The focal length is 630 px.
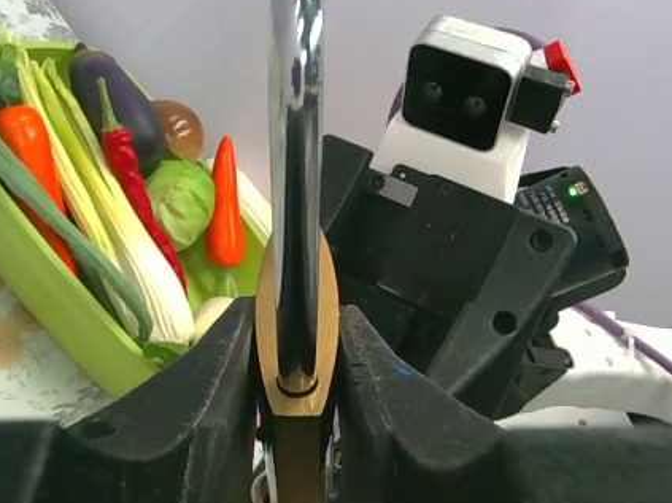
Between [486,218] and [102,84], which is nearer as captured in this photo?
[486,218]

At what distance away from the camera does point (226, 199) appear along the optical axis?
2.202ft

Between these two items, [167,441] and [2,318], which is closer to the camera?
[167,441]

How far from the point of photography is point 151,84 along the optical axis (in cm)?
81.2

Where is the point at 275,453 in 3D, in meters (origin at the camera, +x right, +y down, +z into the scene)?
(-0.011, 0.037, 0.114)

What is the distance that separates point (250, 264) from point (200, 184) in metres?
0.117

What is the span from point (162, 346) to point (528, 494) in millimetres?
449

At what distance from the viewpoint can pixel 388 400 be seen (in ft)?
0.288

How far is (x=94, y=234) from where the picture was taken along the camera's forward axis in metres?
0.521

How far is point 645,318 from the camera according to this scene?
73.1 cm

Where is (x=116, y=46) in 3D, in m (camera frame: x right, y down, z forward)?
(-0.293, -0.273, 0.810)

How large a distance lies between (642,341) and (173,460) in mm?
447

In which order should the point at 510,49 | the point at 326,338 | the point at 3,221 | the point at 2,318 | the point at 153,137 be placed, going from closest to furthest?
the point at 326,338 < the point at 510,49 < the point at 3,221 < the point at 2,318 < the point at 153,137

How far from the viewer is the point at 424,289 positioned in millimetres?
241

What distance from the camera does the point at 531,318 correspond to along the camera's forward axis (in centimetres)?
21.3

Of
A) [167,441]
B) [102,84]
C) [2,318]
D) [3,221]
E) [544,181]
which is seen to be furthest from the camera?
[102,84]

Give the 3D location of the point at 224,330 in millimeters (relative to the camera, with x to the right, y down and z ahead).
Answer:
(-21, 15, 118)

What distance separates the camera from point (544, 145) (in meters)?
0.710

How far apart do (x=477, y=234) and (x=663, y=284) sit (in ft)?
1.901

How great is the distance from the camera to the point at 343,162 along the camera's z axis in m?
0.239

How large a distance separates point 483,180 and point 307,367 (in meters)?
0.163

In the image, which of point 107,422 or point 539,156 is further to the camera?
point 539,156

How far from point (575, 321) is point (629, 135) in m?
0.362
